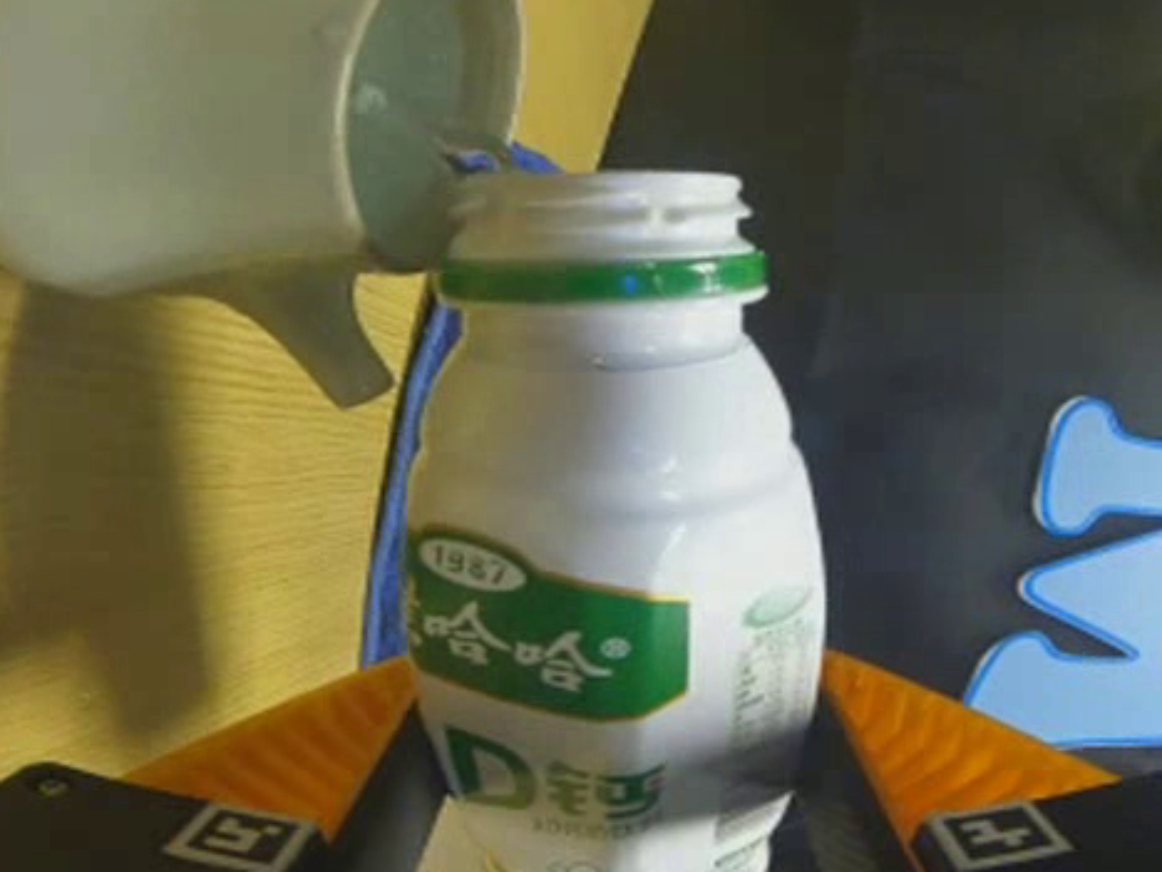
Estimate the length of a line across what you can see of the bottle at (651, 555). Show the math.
Actual size ≈ 5.5 cm
Edges: (405, 555), (820, 555)
Size in pixels = 820 - 405 = 415 px
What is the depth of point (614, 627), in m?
0.086
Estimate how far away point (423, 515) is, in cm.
9.5
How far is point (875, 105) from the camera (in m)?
0.478
